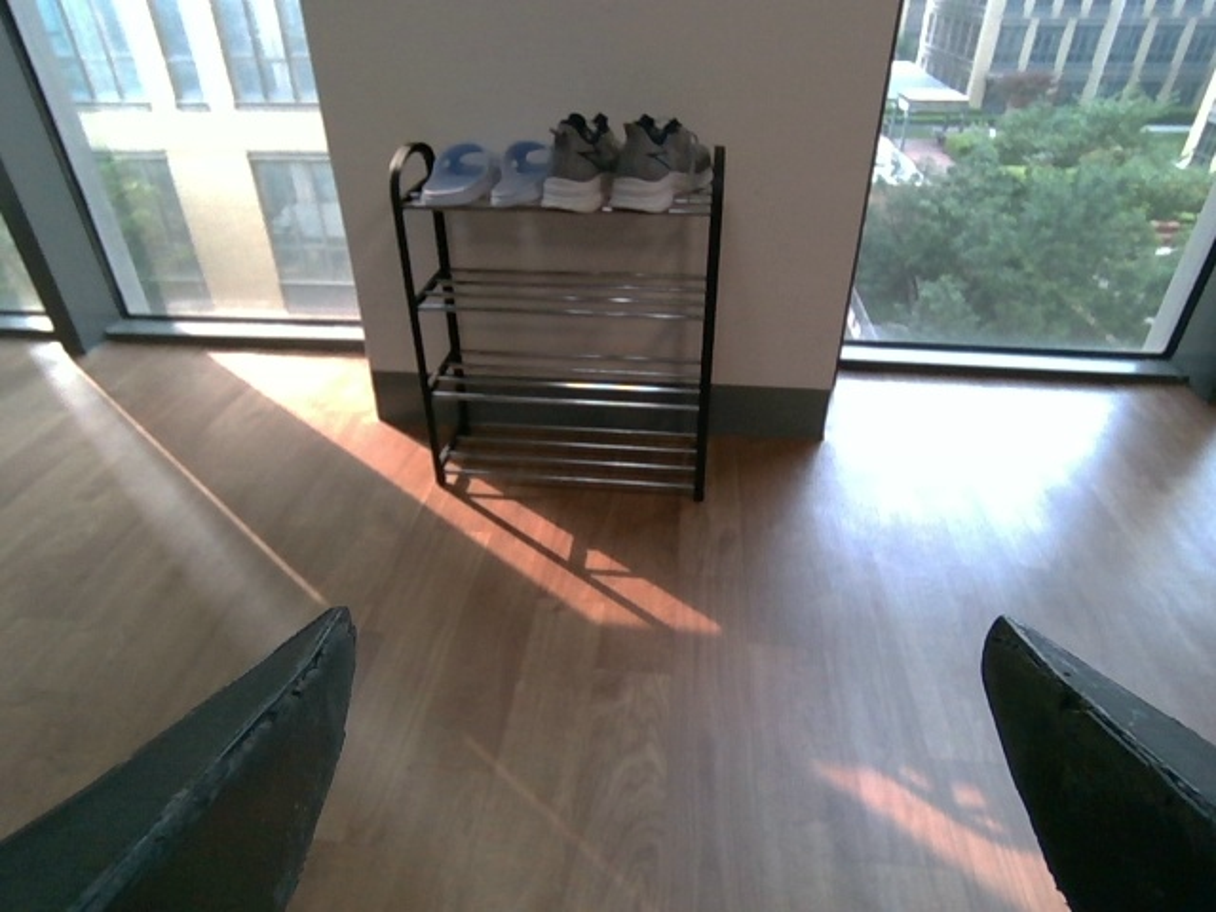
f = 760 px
### What's the grasp width for the sneaker at (x=584, y=147)?
That'd be about 93 mm.

### From the camera, how far is the sneaker at (x=584, y=147)?
That's 1107 mm.

